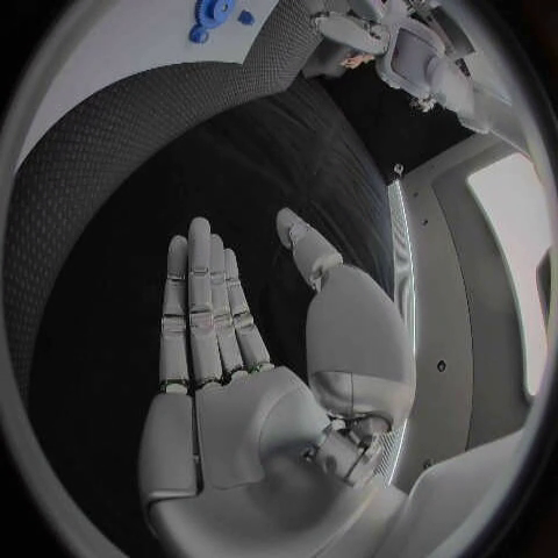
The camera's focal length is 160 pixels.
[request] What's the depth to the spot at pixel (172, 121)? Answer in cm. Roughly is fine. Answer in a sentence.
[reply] In this image, the depth of the spot at pixel (172, 121) is roughly 18cm.
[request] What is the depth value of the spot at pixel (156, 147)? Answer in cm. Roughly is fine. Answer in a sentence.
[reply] The spot at pixel (156, 147) lies at roughly 19cm from the camera.
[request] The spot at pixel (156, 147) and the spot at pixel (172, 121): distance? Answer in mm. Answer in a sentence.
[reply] The Euclidean distance from the spot at pixel (156, 147) to the spot at pixel (172, 121) measures 46mm.
